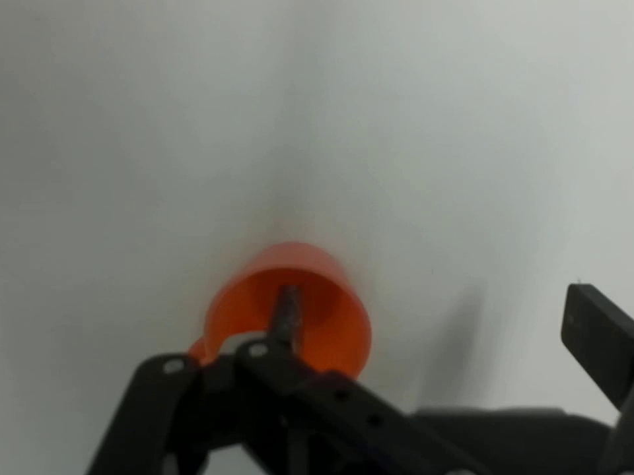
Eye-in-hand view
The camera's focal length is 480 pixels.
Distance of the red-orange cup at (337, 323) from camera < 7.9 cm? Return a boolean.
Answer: False
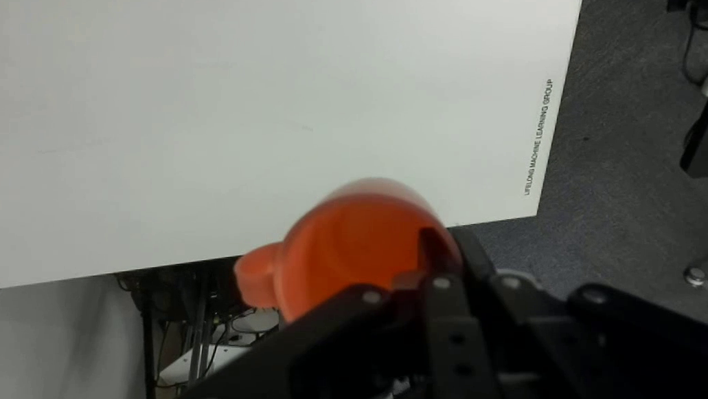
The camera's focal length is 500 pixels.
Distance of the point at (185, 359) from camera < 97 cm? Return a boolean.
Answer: False
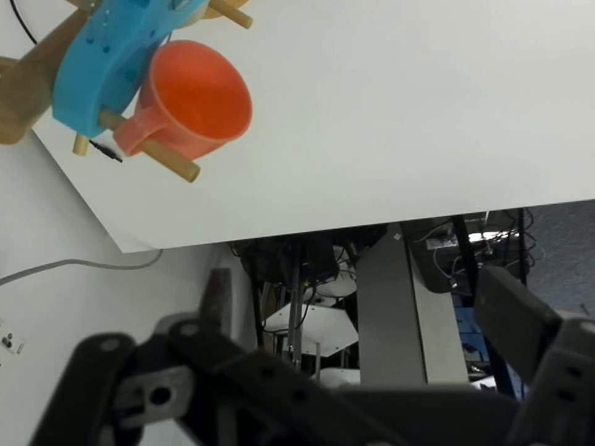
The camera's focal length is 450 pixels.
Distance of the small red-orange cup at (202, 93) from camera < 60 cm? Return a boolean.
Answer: True
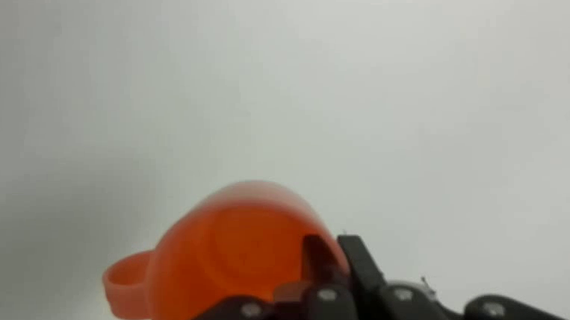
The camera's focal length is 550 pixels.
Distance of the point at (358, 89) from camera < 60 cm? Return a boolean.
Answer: True
